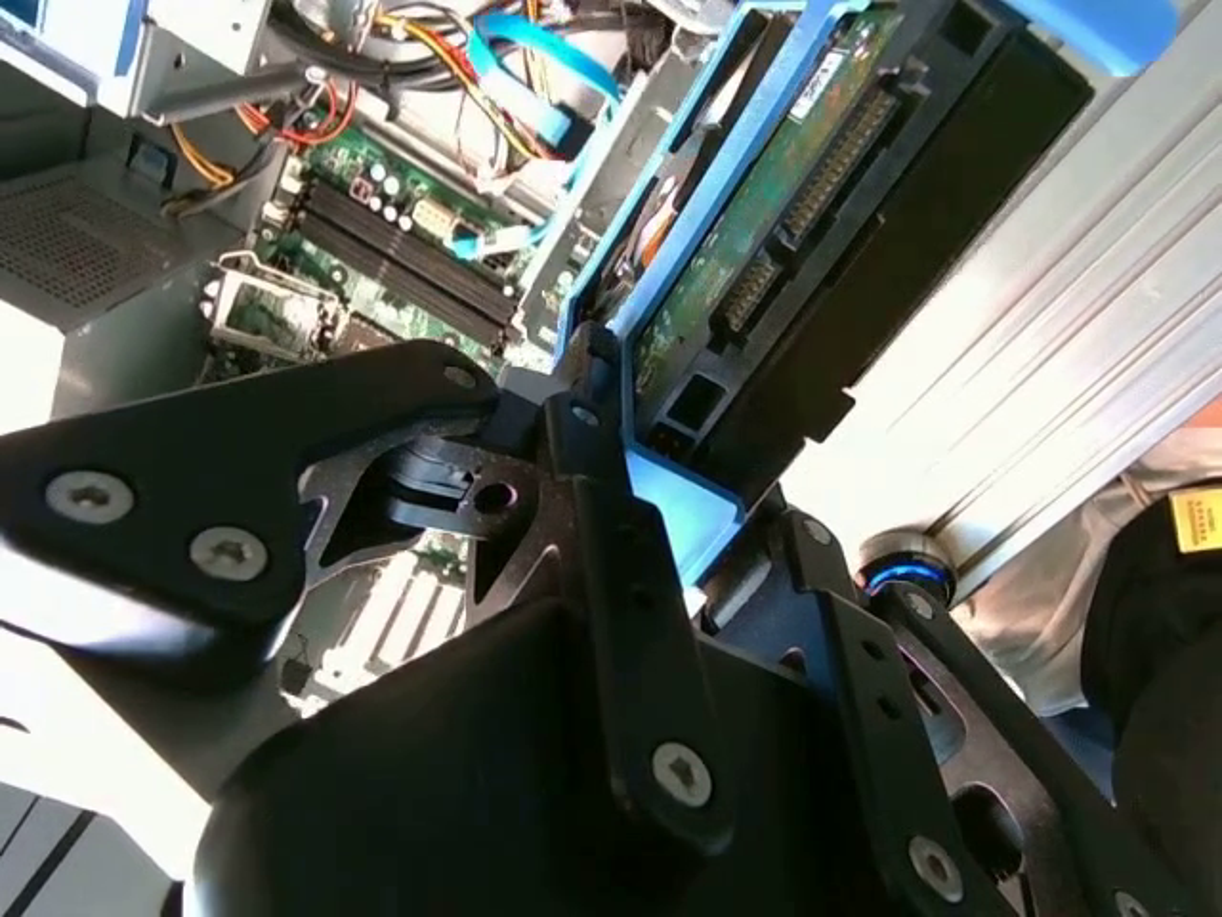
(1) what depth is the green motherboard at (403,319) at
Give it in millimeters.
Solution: Roughly 452 mm.
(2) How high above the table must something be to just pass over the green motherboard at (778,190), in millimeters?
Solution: It reaches 309 mm.
